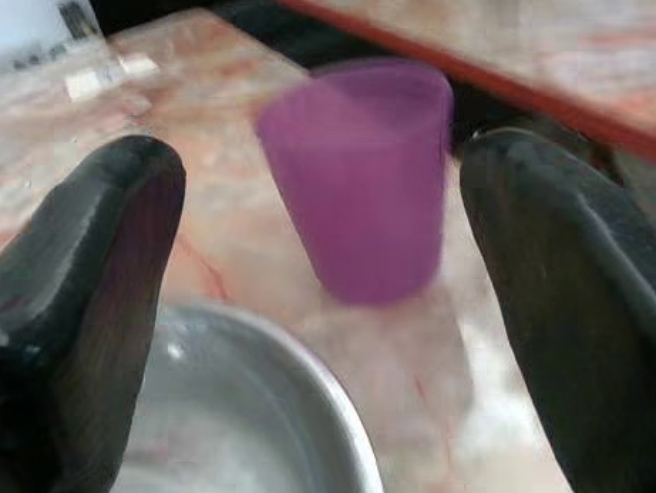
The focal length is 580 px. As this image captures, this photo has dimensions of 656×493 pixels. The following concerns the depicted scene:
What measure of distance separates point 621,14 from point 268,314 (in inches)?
14.17

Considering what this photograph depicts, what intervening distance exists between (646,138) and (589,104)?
0.124ft

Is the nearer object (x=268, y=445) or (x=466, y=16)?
(x=268, y=445)

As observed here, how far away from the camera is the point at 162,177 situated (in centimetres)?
8.5

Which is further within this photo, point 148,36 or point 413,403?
point 148,36

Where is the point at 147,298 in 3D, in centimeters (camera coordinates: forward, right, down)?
(8.0, -2.5, 0.7)

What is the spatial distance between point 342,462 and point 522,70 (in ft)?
0.974

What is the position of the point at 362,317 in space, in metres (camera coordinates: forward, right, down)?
(0.225, 0.013, 0.027)

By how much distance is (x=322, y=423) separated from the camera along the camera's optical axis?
0.164 meters

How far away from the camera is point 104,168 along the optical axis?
0.075 metres

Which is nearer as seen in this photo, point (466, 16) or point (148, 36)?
point (466, 16)

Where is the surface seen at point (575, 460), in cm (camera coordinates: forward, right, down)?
(7.2, 3.0, 2.6)

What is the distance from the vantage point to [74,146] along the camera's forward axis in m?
0.457

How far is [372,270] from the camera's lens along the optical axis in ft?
0.684

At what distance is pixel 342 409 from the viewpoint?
16.4cm

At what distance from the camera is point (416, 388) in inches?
7.47

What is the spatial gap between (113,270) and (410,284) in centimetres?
17.1

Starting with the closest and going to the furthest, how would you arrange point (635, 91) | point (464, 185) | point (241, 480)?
point (464, 185)
point (241, 480)
point (635, 91)

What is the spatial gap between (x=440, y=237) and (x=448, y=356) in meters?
0.046

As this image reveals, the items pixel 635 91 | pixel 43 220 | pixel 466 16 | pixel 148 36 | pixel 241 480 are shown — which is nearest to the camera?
pixel 43 220

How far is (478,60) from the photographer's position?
0.402 meters

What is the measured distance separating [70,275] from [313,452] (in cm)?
11.8

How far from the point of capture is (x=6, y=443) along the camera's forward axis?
0.061 m
